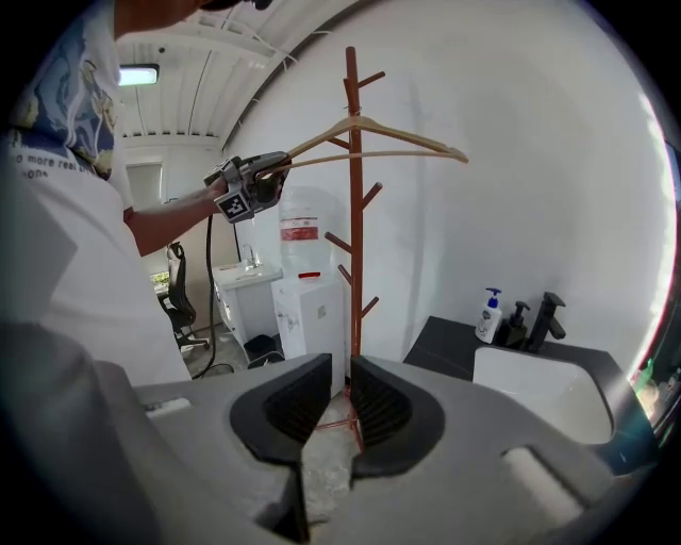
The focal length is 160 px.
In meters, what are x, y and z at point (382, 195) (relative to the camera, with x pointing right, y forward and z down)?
(0.170, 0.632, -0.340)

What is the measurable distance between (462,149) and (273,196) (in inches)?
24.54

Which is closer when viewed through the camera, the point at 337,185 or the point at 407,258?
the point at 407,258

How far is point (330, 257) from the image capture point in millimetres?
835

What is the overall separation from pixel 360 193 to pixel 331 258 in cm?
48.5

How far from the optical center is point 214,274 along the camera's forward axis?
1419mm

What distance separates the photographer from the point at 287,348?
91.7cm

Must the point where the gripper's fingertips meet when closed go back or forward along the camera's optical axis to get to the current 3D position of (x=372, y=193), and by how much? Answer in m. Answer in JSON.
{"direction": "forward", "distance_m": 0.235}

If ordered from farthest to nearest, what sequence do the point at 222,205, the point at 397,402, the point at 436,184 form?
1. the point at 436,184
2. the point at 222,205
3. the point at 397,402

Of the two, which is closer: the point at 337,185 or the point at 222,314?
the point at 337,185

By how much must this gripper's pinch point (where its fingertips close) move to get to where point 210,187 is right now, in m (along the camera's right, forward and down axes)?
(-0.260, 0.138, -0.229)

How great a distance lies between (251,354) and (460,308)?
142.0cm

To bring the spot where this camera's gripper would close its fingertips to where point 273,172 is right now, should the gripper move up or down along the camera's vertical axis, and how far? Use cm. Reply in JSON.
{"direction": "up", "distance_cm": 28.5}

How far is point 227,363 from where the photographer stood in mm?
1243

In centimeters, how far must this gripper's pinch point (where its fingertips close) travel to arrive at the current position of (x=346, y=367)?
111.3

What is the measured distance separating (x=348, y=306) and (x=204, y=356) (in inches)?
65.77

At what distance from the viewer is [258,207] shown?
30.3cm

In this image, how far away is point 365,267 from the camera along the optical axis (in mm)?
776

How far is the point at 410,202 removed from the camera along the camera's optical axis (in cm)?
56.6

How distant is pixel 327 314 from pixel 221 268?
1.64 m

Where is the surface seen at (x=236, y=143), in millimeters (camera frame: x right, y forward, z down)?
(-1549, 1693, -1931)

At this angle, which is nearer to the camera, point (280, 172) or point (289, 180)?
point (280, 172)

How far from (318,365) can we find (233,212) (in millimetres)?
326

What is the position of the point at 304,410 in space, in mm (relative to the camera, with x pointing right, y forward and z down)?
(-21, 74, 77)

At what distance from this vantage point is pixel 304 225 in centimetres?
70.0

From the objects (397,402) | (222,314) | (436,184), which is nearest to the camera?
(397,402)

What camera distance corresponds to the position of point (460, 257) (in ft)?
1.62
